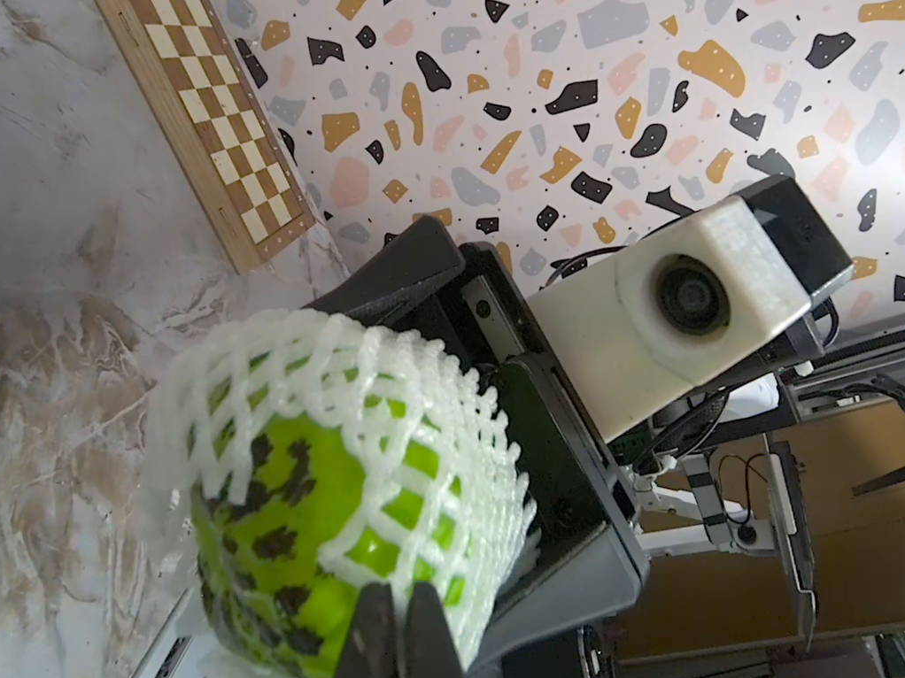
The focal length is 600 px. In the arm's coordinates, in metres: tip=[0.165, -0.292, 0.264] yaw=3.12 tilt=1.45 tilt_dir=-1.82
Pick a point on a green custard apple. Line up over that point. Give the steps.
Green custard apple: pixel (294, 543)
Spot straight below the gripper: (290, 641)
Gap right in the picture ≈ -0.010 m
Gap up in the picture ≈ 0.011 m
Picture right, in the arm's axes = (cos(yaw), sin(yaw)) = (cos(3.12), sin(3.12)) = (-1.000, 0.022)
Picture up, in the arm's axes = (-sin(yaw), cos(yaw)) = (-0.022, -1.000)
Move = gap right × picture right + gap up × picture up = -0.010 × (-1.000, 0.022) + 0.011 × (-0.022, -1.000) = (0.010, -0.011) m
Target = tip + move = (0.165, -0.292) + (0.010, -0.011) = (0.175, -0.303) m
Length of the move = √(0.010² + (-0.011)²) = 0.015 m
Lined up already (within 0.02 m)? 0.015 < 0.02, so yes
